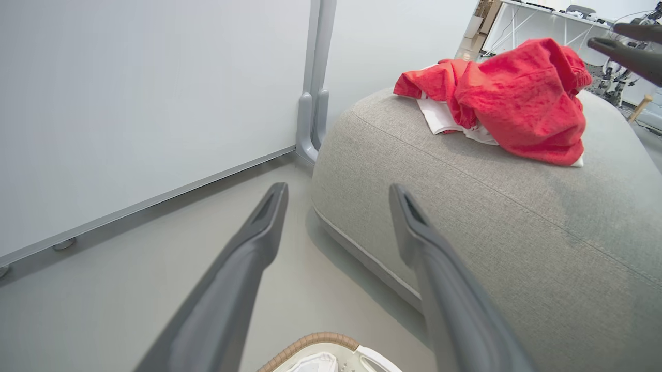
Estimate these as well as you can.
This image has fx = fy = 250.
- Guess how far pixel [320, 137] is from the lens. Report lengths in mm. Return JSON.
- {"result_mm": 795}
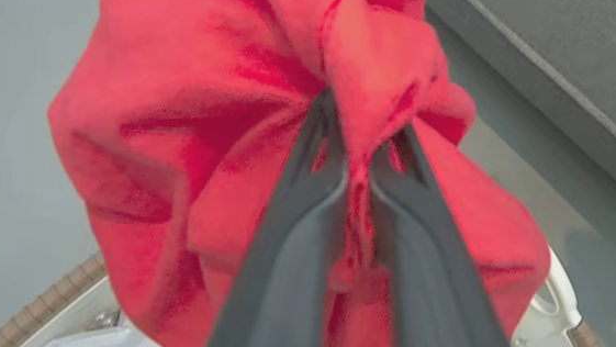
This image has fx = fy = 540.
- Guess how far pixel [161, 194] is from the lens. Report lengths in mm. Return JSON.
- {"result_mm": 132}
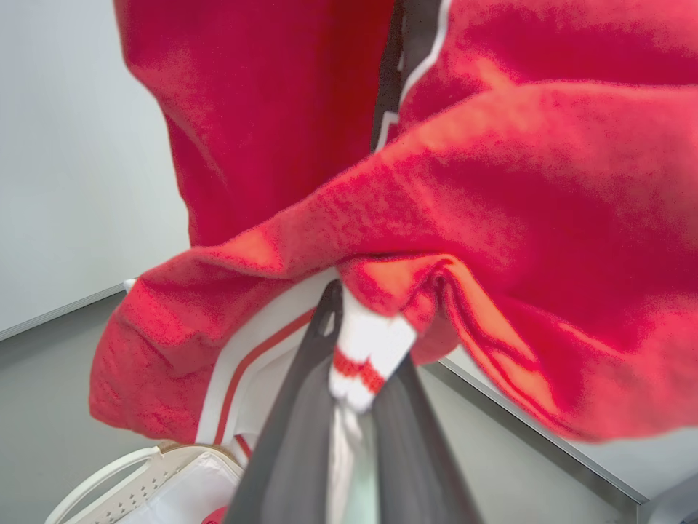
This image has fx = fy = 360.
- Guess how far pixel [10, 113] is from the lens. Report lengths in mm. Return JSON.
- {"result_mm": 369}
